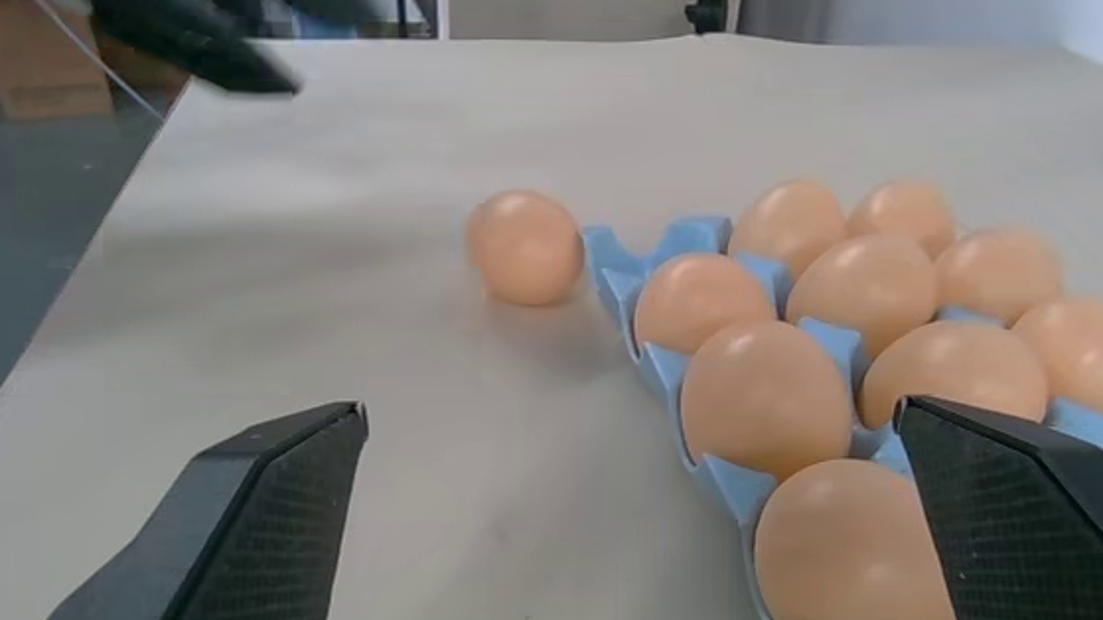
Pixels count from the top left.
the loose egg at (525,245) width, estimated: 4.3 cm
